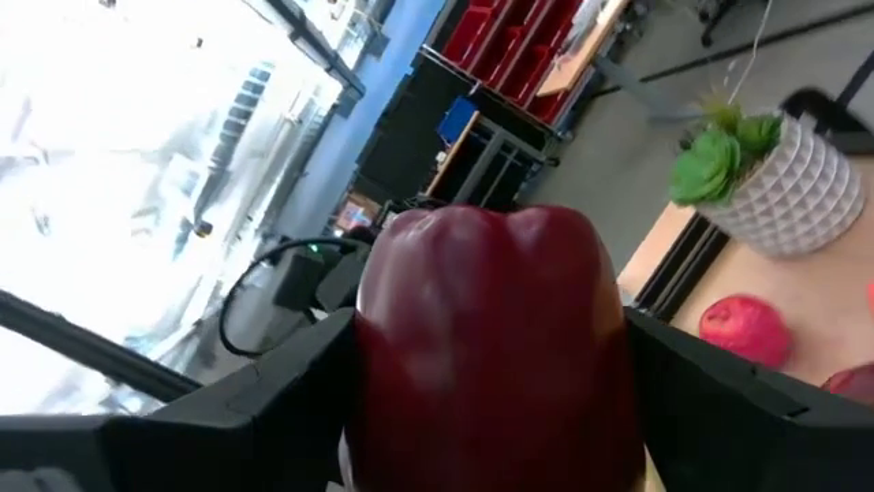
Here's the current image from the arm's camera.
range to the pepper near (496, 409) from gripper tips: 0.03 meters
